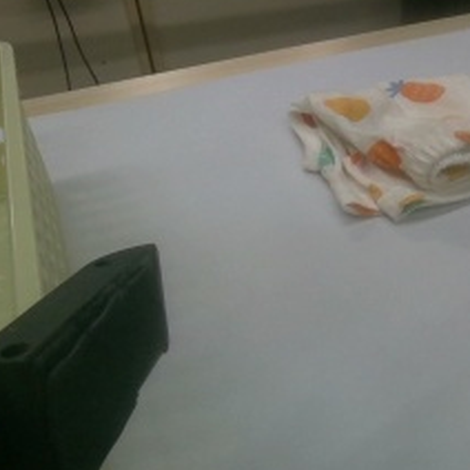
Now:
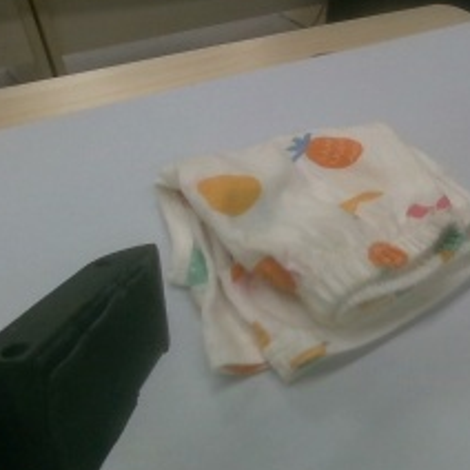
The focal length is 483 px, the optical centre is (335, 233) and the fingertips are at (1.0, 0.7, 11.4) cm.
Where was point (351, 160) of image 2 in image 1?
[436, 97]
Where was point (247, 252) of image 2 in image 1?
[364, 138]
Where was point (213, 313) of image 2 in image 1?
[341, 177]
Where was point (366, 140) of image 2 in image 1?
[448, 84]
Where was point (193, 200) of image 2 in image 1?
[322, 112]
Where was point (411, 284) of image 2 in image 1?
out of view
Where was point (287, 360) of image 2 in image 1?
[396, 202]
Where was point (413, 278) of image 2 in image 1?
out of view
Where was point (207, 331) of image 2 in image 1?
[337, 186]
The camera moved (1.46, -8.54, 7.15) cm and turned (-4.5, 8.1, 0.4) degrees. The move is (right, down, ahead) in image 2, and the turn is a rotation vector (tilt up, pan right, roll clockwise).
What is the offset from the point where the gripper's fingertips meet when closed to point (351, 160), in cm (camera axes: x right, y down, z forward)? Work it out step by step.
Same point in image 1: (436, 97)
Lens distortion: small
Without the rotation = (436, 97) rotated by (4.5, -8.1, -0.4) degrees = (367, 58)
Disparity in y = 58 - 160 = -102 px
Pixels from centre = 58 - 233 = -175 px
Depth = (focal length · move down - pixels from centre · move ahead) / disparity = (483 · (-8.54) - (-175) · 7.15) / (-102) = (-4124.82 - (-1251.25)) / (-102) = -2873.57 / (-102) = 28.2 cm
Right of the camera = (x - centre x) · depth / focal length = (351 - 335) · 28.2 / 483 = 0.9 cm
Down from the camera = (y - centre y) · depth / focal length = (160 - 233) · 28.2 / 483 = -4.3 cm
From the fingertips = (right, down, depth) - fingertips = (0.9, -4.3, 28.2) - (1.0, 0.7, 11.4) = (-0.1, -5.0, 16.8) cm
Would the fingertips close on that exact spot? no
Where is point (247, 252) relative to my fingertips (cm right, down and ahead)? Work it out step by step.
Same point in image 1: (364, 138)
Lens distortion: small
Without the rotation = (364, 138) rotated by (4.5, -8.1, -0.4) degrees = (295, 98)
Disparity in y = 98 - 252 = -154 px
Pixels from centre = 98 - 233 = -135 px
Depth = (focal length · move down - pixels from centre · move ahead) / disparity = (483 · (-8.54) - (-135) · 7.15) / (-154) = (-4124.82 - (-965.25)) / (-154) = -3159.57 / (-154) = 20.5 cm
Right of the camera = (x - centre x) · depth / focal length = (247 - 335) · 20.5 / 483 = -3.7 cm
Down from the camera = (y - centre y) · depth / focal length = (252 - 233) · 20.5 / 483 = 0.8 cm
From the fingertips = (right, down, depth) - fingertips = (-3.7, 0.8, 20.5) - (1.0, 0.7, 11.4) = (-4.7, 0.1, 9.1) cm
Would the fingertips close on that exact spot? no
